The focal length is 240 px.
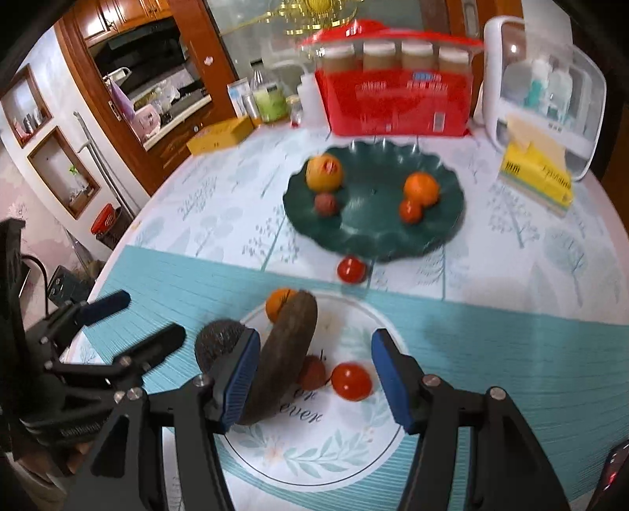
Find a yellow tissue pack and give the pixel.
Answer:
(536, 176)

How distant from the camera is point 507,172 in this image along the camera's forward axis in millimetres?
261

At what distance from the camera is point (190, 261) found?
1.087 feet

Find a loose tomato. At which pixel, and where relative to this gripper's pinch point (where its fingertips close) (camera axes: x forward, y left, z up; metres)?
(350, 271), offset (0.106, -0.033, 0.036)

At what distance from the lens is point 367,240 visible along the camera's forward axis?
266 mm

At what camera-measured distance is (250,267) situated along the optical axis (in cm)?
29.5

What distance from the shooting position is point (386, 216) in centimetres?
28.4

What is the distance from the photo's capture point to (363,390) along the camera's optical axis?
171 millimetres

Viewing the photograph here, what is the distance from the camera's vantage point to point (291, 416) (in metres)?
0.189

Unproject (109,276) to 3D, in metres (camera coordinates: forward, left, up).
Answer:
(0.384, 0.452, -0.013)

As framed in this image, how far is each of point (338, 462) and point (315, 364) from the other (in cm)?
9.5

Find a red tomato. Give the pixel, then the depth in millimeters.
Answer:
(350,382), 174 millimeters

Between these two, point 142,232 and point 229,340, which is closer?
point 229,340

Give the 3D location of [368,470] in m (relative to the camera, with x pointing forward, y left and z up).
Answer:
(0.148, -0.045, -0.170)

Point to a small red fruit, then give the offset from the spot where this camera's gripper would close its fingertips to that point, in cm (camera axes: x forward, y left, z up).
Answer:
(410, 211), offset (12.7, -10.8, 10.5)

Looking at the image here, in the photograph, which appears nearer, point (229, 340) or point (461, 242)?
point (229, 340)

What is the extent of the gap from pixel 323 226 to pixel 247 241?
10.9 cm

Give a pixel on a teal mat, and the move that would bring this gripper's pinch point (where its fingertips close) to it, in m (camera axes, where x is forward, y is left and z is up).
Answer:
[490,342], offset (0.050, -0.168, -0.034)

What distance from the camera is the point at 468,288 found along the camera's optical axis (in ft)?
0.706

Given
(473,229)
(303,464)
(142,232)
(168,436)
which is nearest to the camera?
(303,464)

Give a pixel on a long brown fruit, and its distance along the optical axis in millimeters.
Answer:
(286, 353), 167 millimeters

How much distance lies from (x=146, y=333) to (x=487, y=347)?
1.379 ft

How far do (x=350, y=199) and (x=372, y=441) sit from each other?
285 millimetres
